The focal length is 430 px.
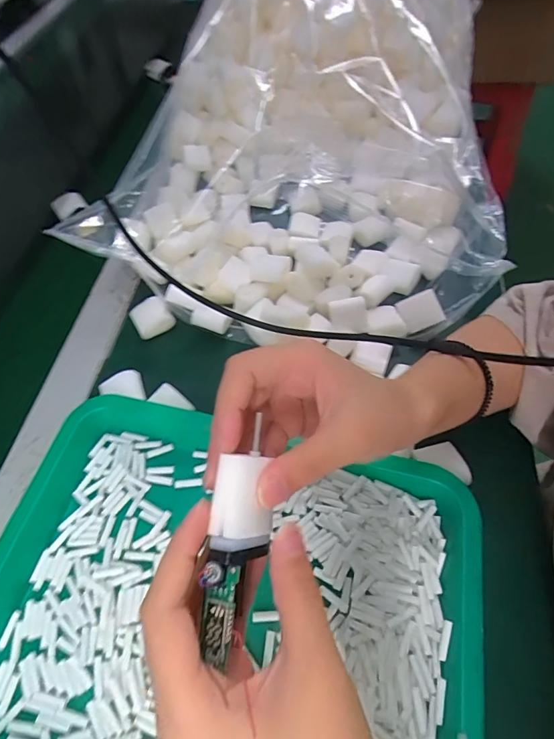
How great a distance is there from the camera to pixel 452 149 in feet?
1.495

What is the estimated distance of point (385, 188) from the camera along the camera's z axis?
19.73 inches

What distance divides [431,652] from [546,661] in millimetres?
104

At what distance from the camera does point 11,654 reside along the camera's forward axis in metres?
0.294

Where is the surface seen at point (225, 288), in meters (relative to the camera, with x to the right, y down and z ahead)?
(-0.053, -0.084, 0.433)

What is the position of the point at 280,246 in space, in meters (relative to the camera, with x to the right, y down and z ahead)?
(0.004, -0.136, 0.467)

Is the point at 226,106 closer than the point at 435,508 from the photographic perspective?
No

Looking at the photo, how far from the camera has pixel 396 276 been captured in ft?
1.479

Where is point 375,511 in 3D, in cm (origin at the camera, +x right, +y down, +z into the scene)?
(7.3, 10.6, 32.8)

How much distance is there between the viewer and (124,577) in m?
0.315

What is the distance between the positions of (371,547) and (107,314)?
1.122 ft

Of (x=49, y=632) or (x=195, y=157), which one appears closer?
(x=49, y=632)

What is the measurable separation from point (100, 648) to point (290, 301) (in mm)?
318

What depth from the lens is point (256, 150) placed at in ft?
1.708

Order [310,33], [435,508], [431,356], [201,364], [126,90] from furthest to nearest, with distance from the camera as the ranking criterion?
[126,90] > [310,33] > [201,364] > [435,508] > [431,356]

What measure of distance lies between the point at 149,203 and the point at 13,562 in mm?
404

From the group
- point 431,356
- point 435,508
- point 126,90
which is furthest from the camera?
point 126,90

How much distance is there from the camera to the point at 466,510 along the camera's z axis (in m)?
0.315

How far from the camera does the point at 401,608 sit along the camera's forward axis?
29.5cm

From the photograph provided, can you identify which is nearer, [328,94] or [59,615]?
[59,615]

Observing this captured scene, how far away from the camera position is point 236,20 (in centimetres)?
51.7

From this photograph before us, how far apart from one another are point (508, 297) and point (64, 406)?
40.1 cm

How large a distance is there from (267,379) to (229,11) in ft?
1.804
